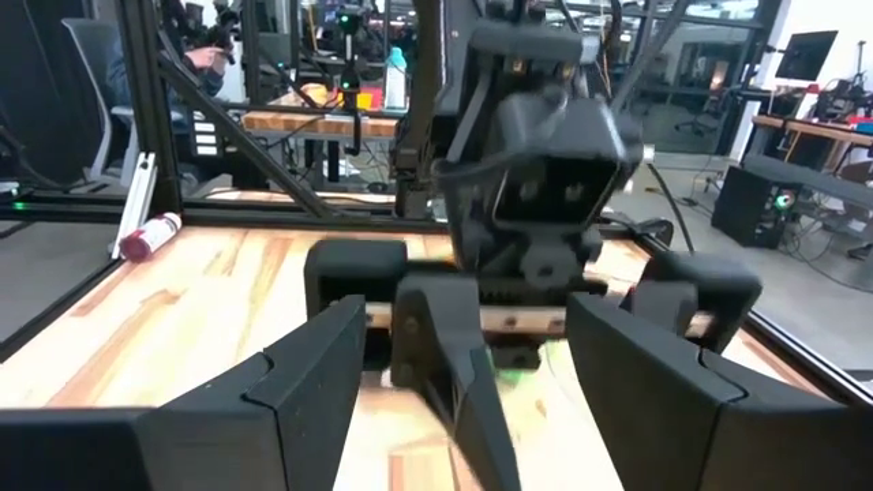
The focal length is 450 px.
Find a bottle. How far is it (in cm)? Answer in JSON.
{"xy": [141, 244], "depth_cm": 53.4}
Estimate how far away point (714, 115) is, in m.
4.720
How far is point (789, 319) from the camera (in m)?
2.178
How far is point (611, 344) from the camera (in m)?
0.084
